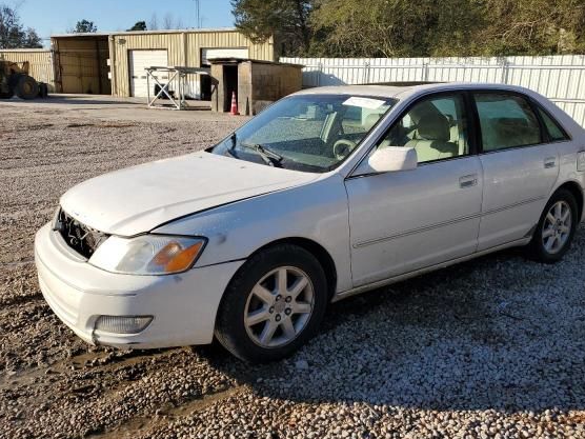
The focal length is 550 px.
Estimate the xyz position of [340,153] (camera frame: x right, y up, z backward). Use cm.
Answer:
(32, 44, -365)

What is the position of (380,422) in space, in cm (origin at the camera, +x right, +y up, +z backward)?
(43, -100, -272)

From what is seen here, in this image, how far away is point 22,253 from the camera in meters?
5.08

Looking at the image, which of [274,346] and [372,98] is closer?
[274,346]

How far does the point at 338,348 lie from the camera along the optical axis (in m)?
3.41

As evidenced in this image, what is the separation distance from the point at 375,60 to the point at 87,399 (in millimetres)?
19924

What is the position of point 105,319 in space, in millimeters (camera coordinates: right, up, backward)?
(-946, -507, -2819)

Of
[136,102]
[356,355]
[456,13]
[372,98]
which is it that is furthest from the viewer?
[136,102]

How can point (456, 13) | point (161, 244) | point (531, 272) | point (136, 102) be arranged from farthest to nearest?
point (136, 102) > point (456, 13) > point (531, 272) > point (161, 244)

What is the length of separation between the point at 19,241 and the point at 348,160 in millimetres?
3599

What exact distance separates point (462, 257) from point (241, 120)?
17.1 meters

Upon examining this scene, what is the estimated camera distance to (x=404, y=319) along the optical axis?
3813 millimetres

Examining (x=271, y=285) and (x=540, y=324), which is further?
(x=540, y=324)

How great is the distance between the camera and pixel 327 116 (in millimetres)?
4098

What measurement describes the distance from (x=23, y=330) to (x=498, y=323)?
3153 mm

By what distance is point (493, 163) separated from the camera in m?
4.22

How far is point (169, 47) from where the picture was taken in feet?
121

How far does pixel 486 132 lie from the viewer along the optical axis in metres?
4.31

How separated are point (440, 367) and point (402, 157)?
1.28m

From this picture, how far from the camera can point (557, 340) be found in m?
3.56

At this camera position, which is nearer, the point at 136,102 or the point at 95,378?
the point at 95,378

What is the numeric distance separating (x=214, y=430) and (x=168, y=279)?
2.50 feet

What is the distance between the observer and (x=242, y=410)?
282 centimetres
